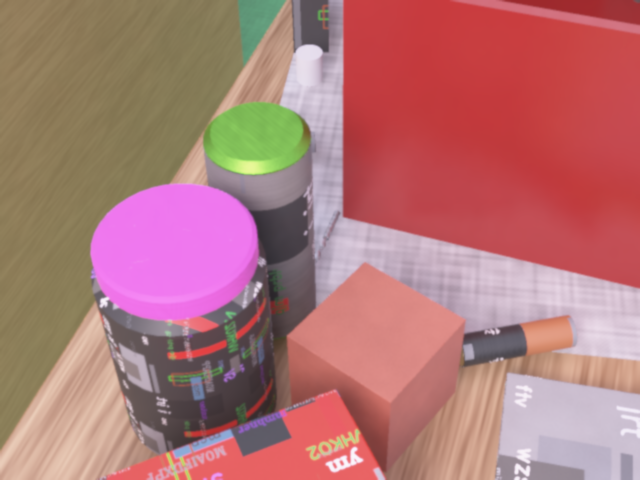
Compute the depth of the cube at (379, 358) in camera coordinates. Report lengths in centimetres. 46.2
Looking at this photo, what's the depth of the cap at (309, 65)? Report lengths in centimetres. 69.7
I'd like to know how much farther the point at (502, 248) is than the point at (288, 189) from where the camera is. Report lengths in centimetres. 12.0
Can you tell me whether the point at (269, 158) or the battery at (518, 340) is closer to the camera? point at (269, 158)
